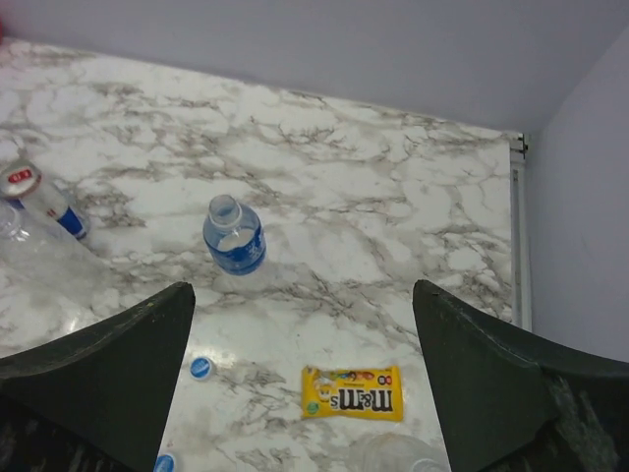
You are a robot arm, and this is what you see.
If the gripper pushed the bottle located at (232, 226) sideways away from itself, which way would the bottle located at (232, 226) slide, left or right, from the camera's view?
left
Does a tool sliding straight from the yellow candy pack to the blue cap located at (201, 364) move toward the image's right edge?
no
Drawing a vertical divider line midway between the yellow candy pack and the bottle located at (232, 226), which side of it is the yellow candy pack on, right or left?
right
To move the blue cap located at (201, 364) away from the middle of the image, do I slide it left or right?
left
